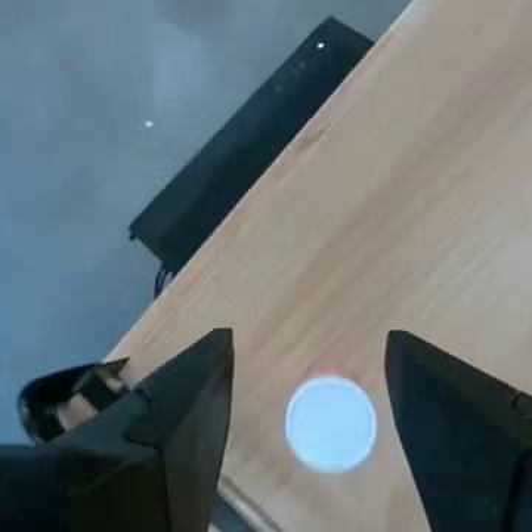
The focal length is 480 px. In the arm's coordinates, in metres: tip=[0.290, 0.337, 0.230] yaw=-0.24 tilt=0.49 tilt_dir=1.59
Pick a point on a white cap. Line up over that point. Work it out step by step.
White cap: pixel (331, 423)
Going straight down, the gripper lands at: (330, 342)
Error right in the picture: about 0.000 m
Error up in the picture: about -0.031 m
Picture right, in the arm's axes = (cos(yaw), sin(yaw)) = (cos(-0.24), sin(-0.24)) = (0.971, -0.238)
Picture up, in the arm's axes = (-sin(yaw), cos(yaw)) = (0.238, 0.971)
Move = error right * picture right + error up * picture up = 0.000 * (0.971, -0.238) + (-0.031) * (0.238, 0.971) = (-0.007, -0.030) m
New position = tip + move = (0.290, 0.337) + (-0.007, -0.030) = (0.283, 0.307) m
Distance to move = sqrt((-0.007)^2 + (-0.030)^2) = 0.031 m
Lined up before the move (within 0.02 m)? 0.031 >= 0.02, so no
